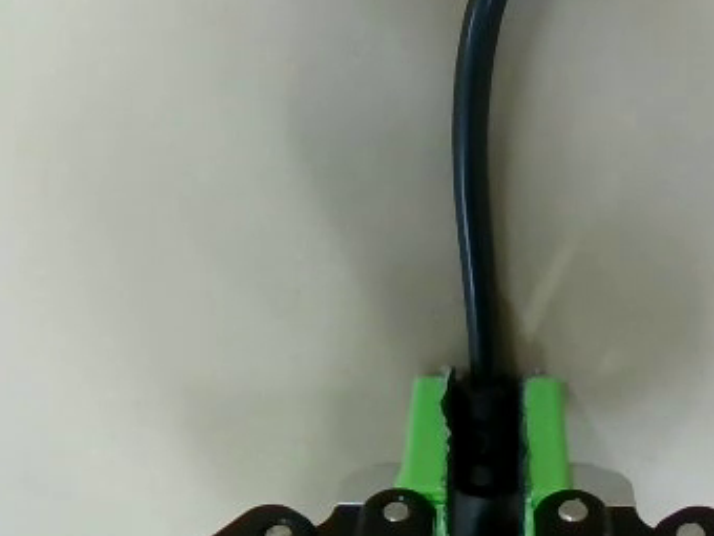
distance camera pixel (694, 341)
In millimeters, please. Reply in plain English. The camera is separated from pixel (694, 341) by 148 millimeters.
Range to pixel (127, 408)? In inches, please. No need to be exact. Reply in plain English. Looking through the camera, pixel (127, 408) is about 7 inches away.
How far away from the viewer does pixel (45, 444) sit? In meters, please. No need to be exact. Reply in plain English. In this image, the depth of pixel (45, 444) is roughly 0.18 meters.
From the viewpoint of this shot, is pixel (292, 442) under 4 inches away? no
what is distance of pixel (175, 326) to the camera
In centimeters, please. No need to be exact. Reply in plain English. The range from the camera to pixel (175, 326) is 16 centimeters.
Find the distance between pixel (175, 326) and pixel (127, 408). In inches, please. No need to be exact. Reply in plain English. The straight-line distance between pixel (175, 326) and pixel (127, 408) is 1 inch.
